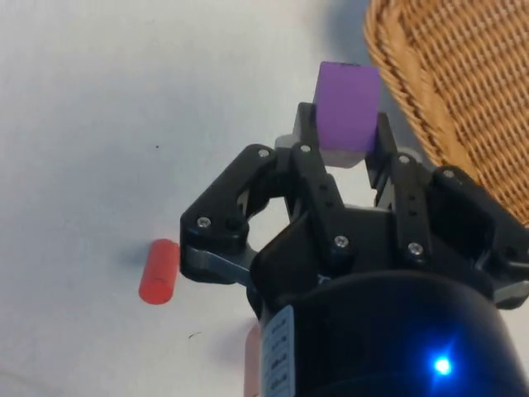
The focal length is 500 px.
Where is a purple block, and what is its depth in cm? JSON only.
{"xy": [347, 111], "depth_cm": 20.8}
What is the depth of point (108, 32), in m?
0.370
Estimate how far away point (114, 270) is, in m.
0.490
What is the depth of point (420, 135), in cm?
35.4
